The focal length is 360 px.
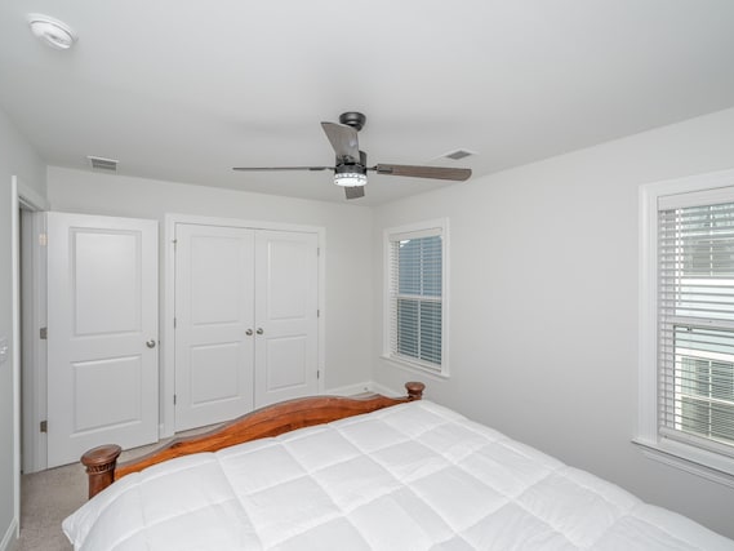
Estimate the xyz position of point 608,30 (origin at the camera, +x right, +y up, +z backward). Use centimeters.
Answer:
(89, 91, -134)

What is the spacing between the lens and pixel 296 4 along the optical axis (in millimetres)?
1184

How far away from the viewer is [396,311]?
4346mm

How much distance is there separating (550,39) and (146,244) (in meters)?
3.26

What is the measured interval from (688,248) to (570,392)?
119 centimetres

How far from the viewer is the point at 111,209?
311 centimetres

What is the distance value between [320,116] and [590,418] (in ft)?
8.70

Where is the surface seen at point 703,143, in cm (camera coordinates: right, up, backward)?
(188, 73, -203)

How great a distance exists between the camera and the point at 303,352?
13.5 ft

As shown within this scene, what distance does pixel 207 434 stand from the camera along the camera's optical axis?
1795 mm

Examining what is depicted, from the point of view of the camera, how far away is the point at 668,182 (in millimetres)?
2150

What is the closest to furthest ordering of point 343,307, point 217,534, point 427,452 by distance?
point 217,534 < point 427,452 < point 343,307

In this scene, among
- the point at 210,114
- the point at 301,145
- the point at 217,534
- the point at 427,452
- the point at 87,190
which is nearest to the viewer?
the point at 217,534

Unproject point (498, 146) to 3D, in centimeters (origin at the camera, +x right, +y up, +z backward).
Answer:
(91, 90, -250)

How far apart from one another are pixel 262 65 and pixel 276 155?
1.11 metres

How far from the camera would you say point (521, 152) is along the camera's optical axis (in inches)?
103

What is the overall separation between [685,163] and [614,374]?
1.35m

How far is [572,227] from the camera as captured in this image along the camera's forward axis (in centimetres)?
261

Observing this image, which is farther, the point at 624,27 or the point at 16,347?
the point at 16,347

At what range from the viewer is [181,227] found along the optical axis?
3.39m

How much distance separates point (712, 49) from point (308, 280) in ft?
11.6

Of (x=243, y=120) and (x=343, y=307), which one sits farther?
(x=343, y=307)

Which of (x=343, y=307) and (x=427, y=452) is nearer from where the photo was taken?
(x=427, y=452)
